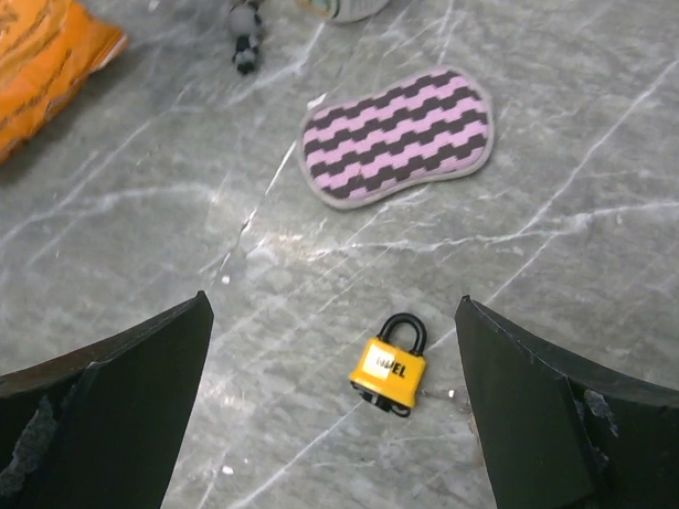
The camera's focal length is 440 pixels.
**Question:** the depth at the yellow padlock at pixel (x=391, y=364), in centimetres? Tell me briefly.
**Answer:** I'd say 30.2 centimeters.

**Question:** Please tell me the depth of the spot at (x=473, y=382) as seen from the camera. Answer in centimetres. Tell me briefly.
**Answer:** Around 13.0 centimeters.

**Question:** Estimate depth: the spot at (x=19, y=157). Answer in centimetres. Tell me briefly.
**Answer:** Approximately 37.1 centimeters.

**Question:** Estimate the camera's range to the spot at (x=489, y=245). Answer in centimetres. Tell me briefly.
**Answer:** Its depth is about 33.8 centimeters.

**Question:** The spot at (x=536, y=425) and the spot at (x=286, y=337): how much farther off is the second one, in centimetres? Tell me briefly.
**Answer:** 25.0 centimeters farther.

